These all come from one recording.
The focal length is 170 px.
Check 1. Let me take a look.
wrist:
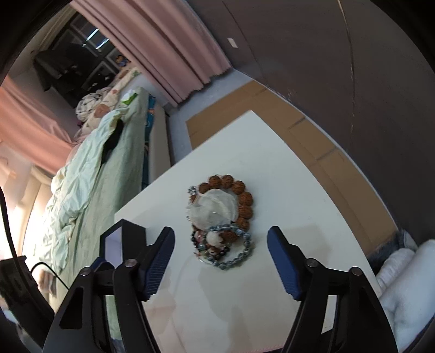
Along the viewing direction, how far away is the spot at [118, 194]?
478mm
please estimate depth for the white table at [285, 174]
212mm
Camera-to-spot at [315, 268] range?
67mm
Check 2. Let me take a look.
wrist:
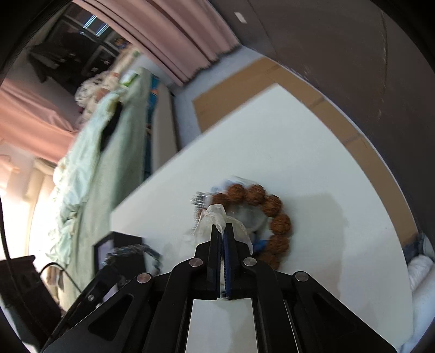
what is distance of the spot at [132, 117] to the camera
642mm
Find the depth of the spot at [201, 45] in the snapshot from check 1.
1076mm
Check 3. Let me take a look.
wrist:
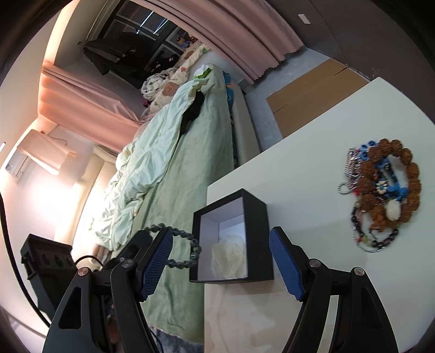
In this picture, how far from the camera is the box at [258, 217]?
213mm
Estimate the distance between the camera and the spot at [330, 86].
712mm
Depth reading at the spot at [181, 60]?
1782mm
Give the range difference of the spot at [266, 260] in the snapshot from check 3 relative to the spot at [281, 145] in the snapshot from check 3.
-86mm
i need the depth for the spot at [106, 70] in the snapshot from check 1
1575mm
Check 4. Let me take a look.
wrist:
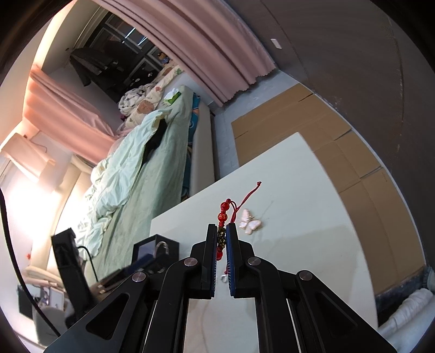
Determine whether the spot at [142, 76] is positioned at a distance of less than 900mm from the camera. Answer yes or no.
No
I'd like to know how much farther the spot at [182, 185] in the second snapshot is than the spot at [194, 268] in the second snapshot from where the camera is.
159mm
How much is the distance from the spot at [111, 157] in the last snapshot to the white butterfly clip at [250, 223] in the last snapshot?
1395mm
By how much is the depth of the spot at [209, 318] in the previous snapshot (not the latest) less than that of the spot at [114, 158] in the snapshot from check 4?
960mm
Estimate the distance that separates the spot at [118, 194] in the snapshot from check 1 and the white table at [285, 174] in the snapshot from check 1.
498mm
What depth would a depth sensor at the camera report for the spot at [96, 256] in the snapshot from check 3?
1021mm
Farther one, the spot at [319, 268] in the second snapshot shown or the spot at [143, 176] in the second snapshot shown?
The spot at [143, 176] in the second snapshot shown
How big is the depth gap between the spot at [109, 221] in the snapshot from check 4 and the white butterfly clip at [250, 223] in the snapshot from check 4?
579mm
